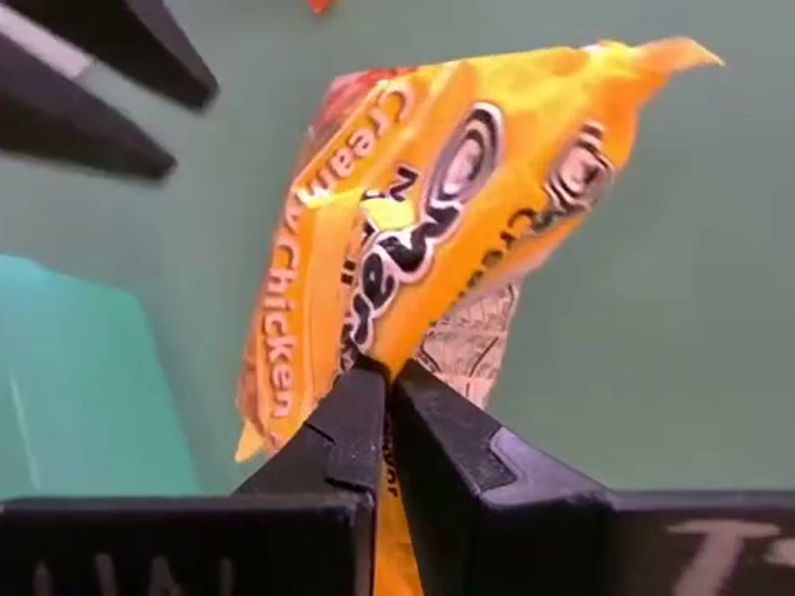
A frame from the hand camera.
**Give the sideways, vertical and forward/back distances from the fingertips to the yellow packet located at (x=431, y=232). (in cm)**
Right by 0.4 cm, up by 3.4 cm, back by 0.7 cm

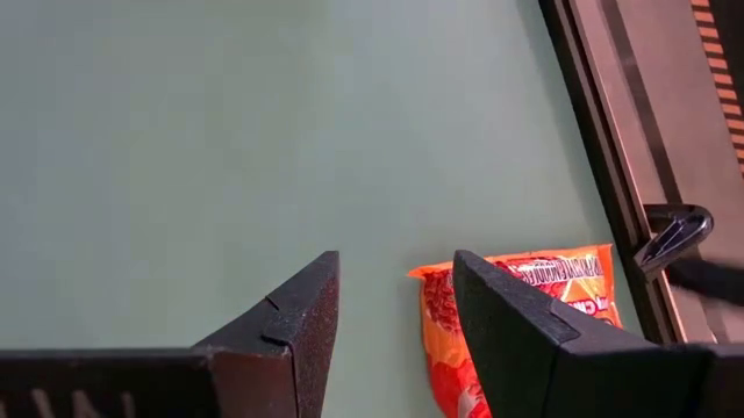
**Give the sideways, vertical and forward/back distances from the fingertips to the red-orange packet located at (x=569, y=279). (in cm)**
Right by 12.6 cm, down by 8.1 cm, forward by 13.2 cm

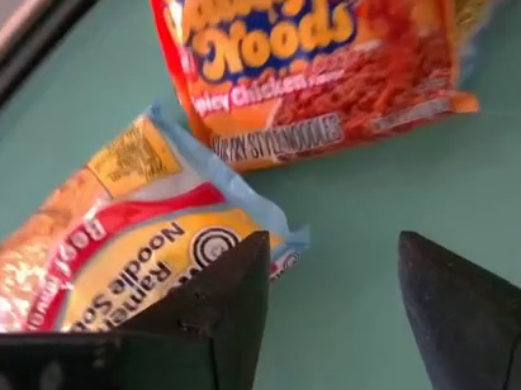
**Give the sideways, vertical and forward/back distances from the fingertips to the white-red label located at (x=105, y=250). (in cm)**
Left by 9.5 cm, down by 3.6 cm, forward by 6.1 cm

